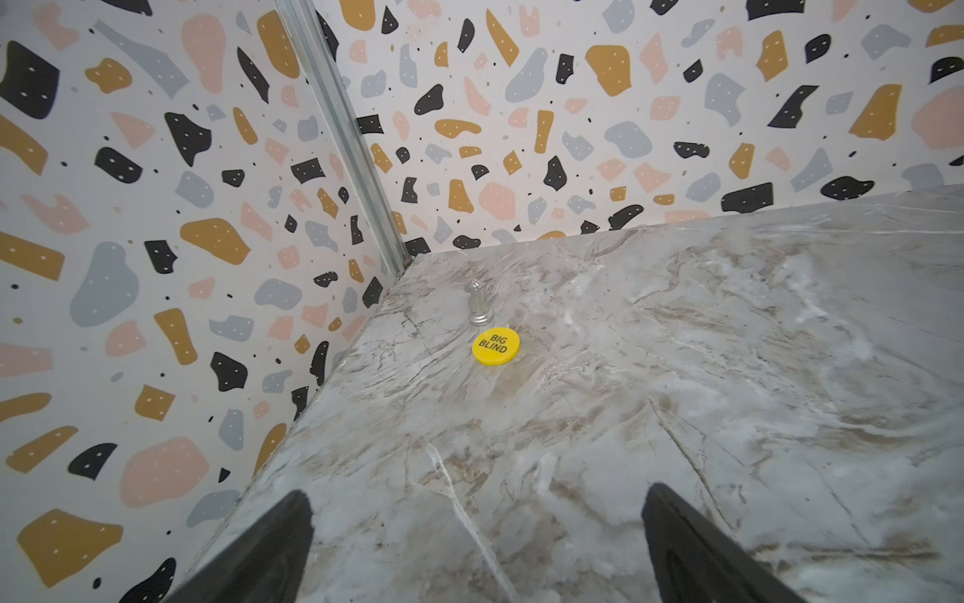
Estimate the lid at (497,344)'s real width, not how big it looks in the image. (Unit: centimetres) Roughly 4.9 centimetres.
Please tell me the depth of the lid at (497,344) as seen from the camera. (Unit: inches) 13.7 inches from the camera.
